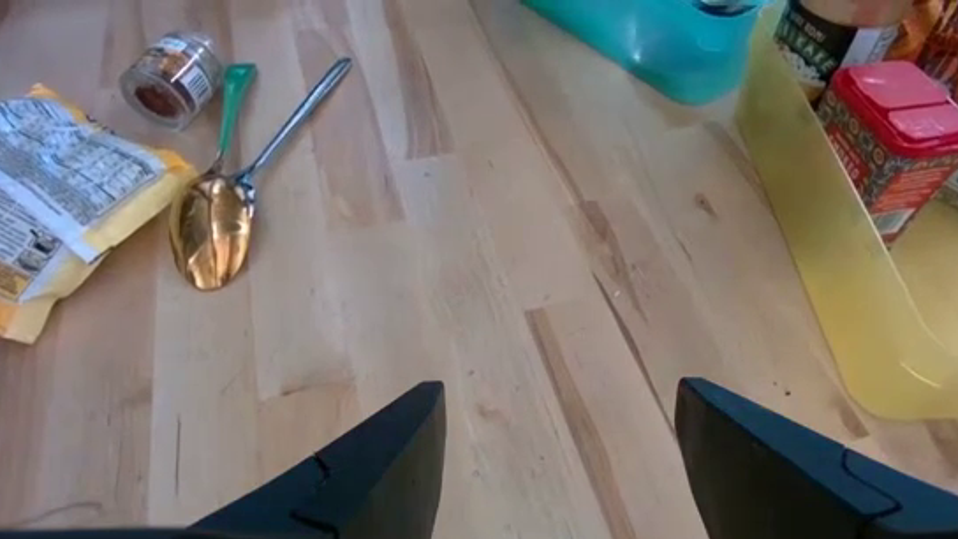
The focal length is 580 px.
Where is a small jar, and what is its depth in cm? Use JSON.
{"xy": [171, 74], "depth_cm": 34.3}
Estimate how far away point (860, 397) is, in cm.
27.0
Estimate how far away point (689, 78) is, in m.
0.384
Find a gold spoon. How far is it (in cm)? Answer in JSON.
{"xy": [217, 222], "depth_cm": 30.5}
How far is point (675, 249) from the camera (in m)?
0.323
